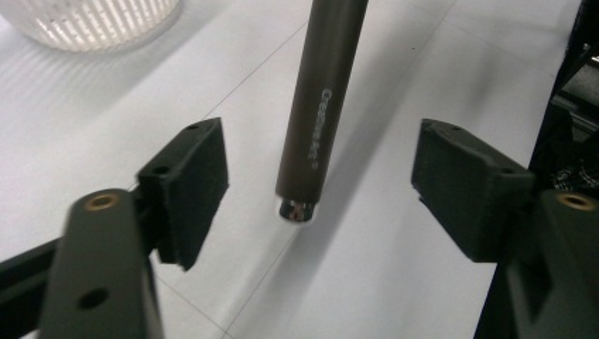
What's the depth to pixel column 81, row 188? 17.3 cm
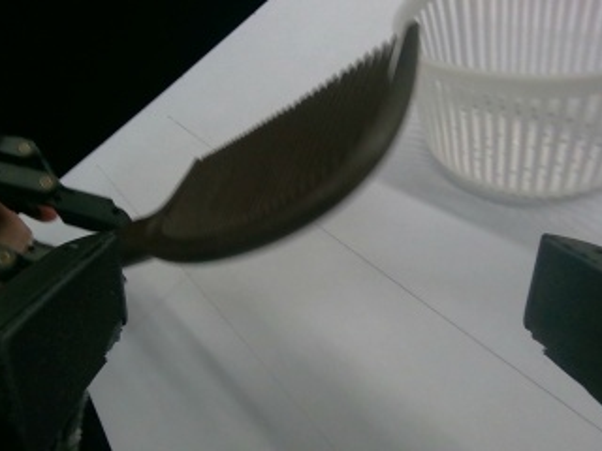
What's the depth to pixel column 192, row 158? 39.4 cm
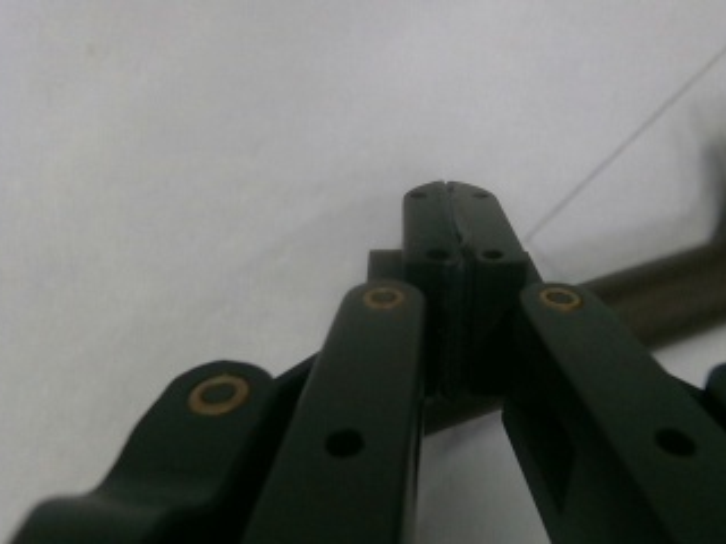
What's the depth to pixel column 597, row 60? 11.3 cm
